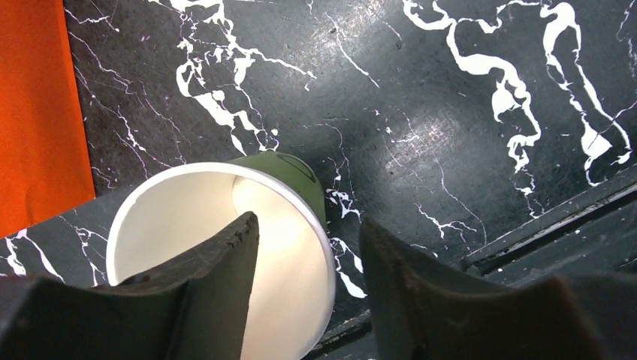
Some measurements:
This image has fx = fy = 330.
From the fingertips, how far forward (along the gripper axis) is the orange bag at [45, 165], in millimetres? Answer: About 51 mm along the axis.
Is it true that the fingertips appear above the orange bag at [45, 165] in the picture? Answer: No.
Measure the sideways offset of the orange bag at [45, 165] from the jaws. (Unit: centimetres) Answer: For the orange bag at [45, 165]: 16.0 cm to the left.
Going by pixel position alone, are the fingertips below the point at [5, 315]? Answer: No.
